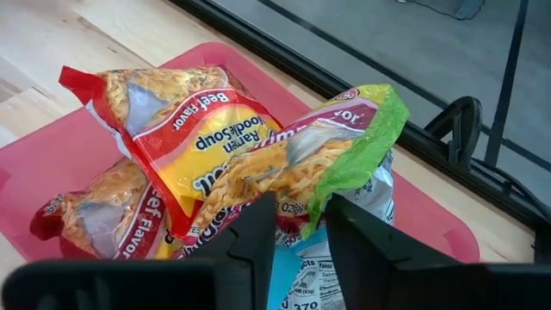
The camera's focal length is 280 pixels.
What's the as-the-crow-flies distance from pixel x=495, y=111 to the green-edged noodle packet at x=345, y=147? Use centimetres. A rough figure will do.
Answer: 223 cm
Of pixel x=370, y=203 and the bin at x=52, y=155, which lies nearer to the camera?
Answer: pixel x=370, y=203
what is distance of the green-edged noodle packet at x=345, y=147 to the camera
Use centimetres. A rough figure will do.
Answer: 11 cm
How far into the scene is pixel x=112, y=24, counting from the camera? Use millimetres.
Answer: 312 mm
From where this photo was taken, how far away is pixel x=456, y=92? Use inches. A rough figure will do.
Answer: 73 in
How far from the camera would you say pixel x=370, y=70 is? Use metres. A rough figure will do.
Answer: 1.80 m
